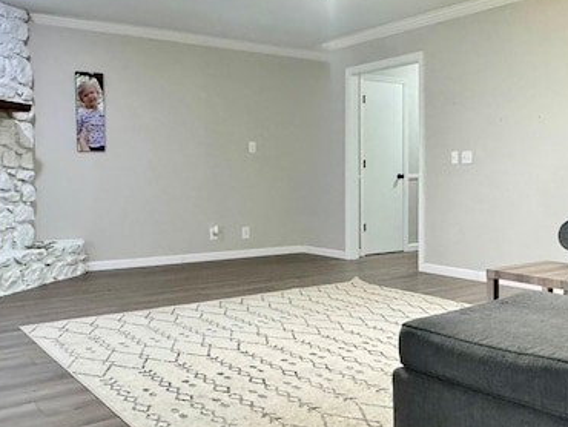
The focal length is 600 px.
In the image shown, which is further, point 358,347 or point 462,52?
point 462,52

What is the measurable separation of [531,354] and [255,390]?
1425 mm

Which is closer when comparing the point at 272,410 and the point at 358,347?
the point at 272,410

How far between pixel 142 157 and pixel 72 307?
86.1 inches

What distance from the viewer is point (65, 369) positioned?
3.04 m

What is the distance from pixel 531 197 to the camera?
15.0 ft

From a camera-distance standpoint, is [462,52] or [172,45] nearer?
[462,52]

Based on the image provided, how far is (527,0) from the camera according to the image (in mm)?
4552

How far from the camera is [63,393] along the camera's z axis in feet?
8.90

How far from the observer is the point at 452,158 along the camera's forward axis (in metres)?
5.29

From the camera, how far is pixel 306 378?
276 cm

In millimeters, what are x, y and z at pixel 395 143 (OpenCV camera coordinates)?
(1332, -835, 7021)

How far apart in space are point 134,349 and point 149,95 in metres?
3.51

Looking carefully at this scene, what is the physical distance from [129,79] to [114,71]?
6.3 inches

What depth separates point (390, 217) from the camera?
704 centimetres

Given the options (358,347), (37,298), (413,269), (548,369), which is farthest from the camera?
(413,269)

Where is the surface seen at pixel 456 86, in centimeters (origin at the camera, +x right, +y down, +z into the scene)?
(155, -113, 519)

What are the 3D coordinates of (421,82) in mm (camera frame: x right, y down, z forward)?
(1307, -1249, 5549)

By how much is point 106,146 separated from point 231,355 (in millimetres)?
3489

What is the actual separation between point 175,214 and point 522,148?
3558mm

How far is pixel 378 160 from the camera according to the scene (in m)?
6.89

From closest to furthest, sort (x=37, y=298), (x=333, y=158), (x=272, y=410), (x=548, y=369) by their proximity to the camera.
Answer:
(x=548, y=369) → (x=272, y=410) → (x=37, y=298) → (x=333, y=158)

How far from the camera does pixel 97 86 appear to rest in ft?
19.5
